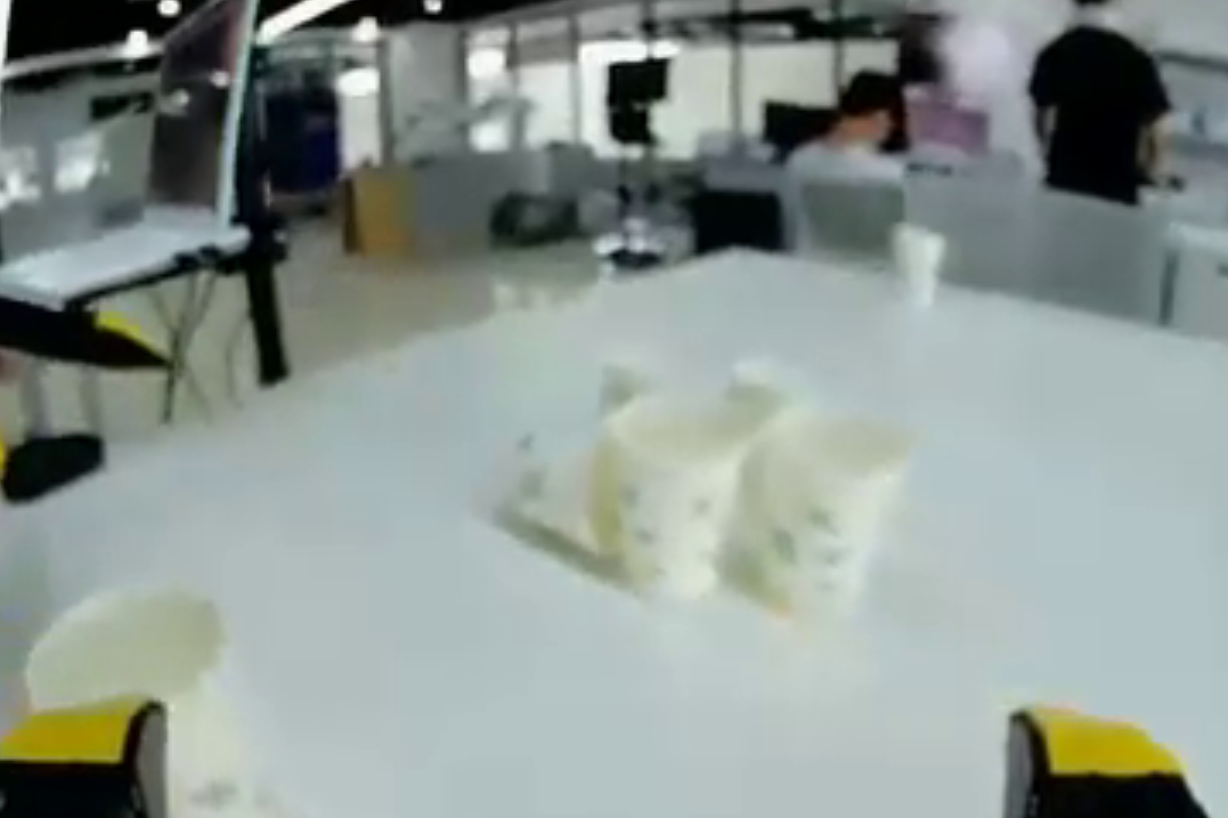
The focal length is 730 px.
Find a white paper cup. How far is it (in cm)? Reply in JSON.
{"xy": [668, 453], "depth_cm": 32.1}
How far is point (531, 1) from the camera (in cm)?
507.4
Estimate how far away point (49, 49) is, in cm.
410.2
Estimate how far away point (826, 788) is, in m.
0.23
